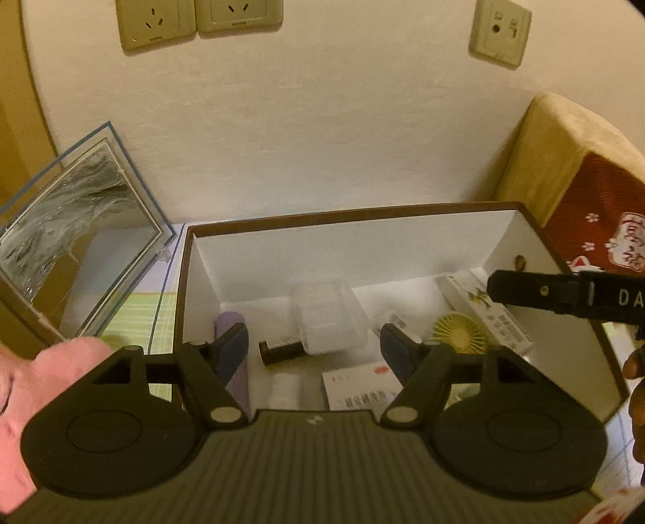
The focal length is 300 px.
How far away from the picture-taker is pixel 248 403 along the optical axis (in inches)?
9.65

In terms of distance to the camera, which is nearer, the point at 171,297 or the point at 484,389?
the point at 484,389

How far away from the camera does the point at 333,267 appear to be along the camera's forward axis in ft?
0.981

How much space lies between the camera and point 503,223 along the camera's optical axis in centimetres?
29.7

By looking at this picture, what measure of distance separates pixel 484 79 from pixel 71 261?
523 millimetres

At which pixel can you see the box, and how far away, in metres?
[201,257], 0.254 metres

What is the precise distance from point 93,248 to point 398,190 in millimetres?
402

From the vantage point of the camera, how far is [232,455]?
0.154 feet

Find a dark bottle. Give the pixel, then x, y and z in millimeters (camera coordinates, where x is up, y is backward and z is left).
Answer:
(280, 349), at (-85, -265, 31)

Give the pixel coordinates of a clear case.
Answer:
[328,318]

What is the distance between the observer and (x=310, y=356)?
28.1 cm

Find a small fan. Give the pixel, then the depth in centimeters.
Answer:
(460, 335), 26.5 centimeters

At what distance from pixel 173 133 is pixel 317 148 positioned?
0.574 feet

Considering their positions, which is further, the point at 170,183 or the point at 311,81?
the point at 170,183

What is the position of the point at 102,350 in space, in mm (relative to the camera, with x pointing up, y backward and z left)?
(-85, -210, 189)

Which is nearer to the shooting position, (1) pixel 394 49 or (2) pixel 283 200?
(1) pixel 394 49

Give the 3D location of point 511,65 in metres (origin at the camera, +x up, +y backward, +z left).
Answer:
(0.246, -0.265, -0.254)

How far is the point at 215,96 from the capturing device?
28.0cm

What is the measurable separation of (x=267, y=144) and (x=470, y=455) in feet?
1.150

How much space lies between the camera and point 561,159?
0.223 m

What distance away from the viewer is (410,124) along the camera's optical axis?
335mm
